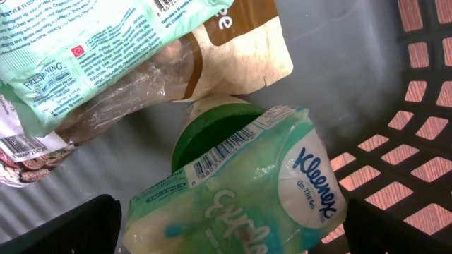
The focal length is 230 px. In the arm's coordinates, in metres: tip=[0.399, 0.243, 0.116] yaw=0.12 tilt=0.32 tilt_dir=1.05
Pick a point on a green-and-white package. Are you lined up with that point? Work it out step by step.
Green-and-white package: at (251, 200)
Going straight down, the gripper lands at: (224, 208)
Error right in the image ~ 0.005 m
Error up in the image ~ 0.015 m
Image right, in the arm's axes = (cos(yaw), sin(yaw)) = (cos(0.12), sin(0.12)) = (0.993, 0.120)
Image up, in the arm's axes = (-sin(yaw), cos(yaw)) = (-0.120, 0.993)
Move = error right * image right + error up * image up = 0.005 * (0.993, 0.120) + 0.015 * (-0.120, 0.993) = (0.003, 0.015) m
Target = tip + move = (0.399, 0.243) + (0.003, 0.015) = (0.402, 0.258) m
Length of the move = sqrt(0.003**2 + 0.015**2) = 0.015 m
Lined up (within 0.02 m)? 0.015 < 0.02, so yes
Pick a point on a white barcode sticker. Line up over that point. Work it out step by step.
White barcode sticker: at (24, 148)
Going straight down, the gripper lands at: (224, 208)
Error right in the image ~ -0.108 m
Error up in the image ~ 0.012 m
Image right, in the arm's axes = (cos(yaw), sin(yaw)) = (cos(0.12), sin(0.12)) = (0.993, 0.120)
Image up, in the arm's axes = (-sin(yaw), cos(yaw)) = (-0.120, 0.993)
Move = error right * image right + error up * image up = -0.108 * (0.993, 0.120) + 0.012 * (-0.120, 0.993) = (-0.109, -0.001) m
Target = tip + move = (0.399, 0.243) + (-0.109, -0.001) = (0.290, 0.242) m
Length of the move = sqrt((-0.109)**2 + (-0.001)**2) = 0.109 m
Lined up already (within 0.02 m)? 0.109 >= 0.02, so no
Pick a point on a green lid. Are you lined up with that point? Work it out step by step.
Green lid: at (223, 120)
Going straight down, the gripper lands at: (224, 208)
Error right in the image ~ 0.001 m
Error up in the image ~ 0.036 m
Image right, in the arm's axes = (cos(yaw), sin(yaw)) = (cos(0.12), sin(0.12)) = (0.993, 0.120)
Image up, in the arm's axes = (-sin(yaw), cos(yaw)) = (-0.120, 0.993)
Move = error right * image right + error up * image up = 0.001 * (0.993, 0.120) + 0.036 * (-0.120, 0.993) = (-0.003, 0.036) m
Target = tip + move = (0.399, 0.243) + (-0.003, 0.036) = (0.396, 0.279) m
Length of the move = sqrt((-0.003)**2 + 0.036**2) = 0.036 m
Lined up (within 0.02 m)? 0.036 >= 0.02, so no
